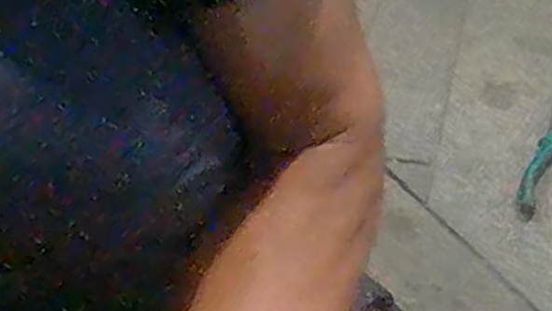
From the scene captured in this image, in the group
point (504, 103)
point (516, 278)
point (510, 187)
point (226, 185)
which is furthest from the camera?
point (504, 103)

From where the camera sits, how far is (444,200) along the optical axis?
2.007ft

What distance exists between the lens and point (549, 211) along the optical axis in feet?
1.916

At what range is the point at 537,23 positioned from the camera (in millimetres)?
761

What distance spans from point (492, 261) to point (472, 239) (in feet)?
0.090

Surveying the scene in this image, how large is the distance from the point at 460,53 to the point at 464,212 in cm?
20.7

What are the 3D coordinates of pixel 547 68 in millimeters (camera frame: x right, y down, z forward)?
(277, -89, 709)

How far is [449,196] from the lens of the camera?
61.4 centimetres

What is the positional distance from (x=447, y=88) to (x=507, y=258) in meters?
0.204

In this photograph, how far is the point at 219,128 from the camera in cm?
36.5

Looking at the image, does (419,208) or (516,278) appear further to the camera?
(419,208)

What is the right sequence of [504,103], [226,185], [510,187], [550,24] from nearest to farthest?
1. [226,185]
2. [510,187]
3. [504,103]
4. [550,24]

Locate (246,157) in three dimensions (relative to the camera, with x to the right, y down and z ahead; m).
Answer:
(-0.014, 0.001, 0.363)

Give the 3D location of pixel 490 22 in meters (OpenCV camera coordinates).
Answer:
(0.235, -0.146, 0.771)

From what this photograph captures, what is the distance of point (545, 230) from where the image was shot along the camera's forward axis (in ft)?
1.877

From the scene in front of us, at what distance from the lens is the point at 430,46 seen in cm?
74.4

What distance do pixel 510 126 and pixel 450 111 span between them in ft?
0.194

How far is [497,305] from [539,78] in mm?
271

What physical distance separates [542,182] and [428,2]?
0.284 meters

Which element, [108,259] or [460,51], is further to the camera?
[460,51]

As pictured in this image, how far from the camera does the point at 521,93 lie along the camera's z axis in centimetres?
68.9

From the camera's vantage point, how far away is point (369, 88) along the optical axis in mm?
342

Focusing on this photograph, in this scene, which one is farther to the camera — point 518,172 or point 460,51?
point 460,51
